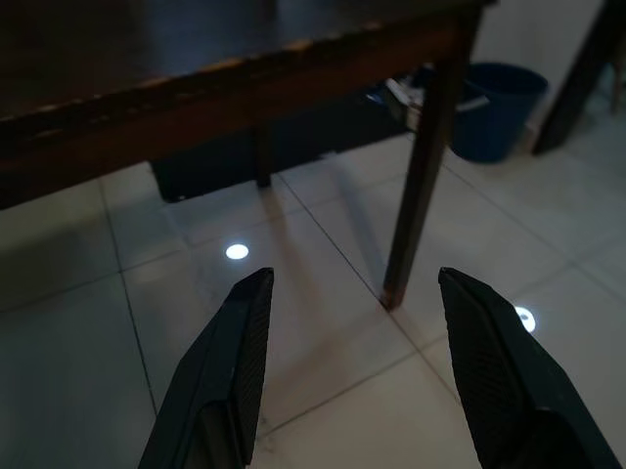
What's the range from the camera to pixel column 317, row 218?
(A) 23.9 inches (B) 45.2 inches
(B) 45.2 inches
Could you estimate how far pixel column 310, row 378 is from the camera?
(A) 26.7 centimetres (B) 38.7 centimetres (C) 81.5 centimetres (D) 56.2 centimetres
(C) 81.5 centimetres
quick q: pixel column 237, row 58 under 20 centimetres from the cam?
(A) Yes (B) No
(B) No
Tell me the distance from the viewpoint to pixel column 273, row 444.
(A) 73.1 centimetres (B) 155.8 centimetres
(A) 73.1 centimetres
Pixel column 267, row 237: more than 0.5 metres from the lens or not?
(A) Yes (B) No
(A) Yes
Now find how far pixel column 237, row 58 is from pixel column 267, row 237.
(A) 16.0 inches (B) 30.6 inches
(B) 30.6 inches
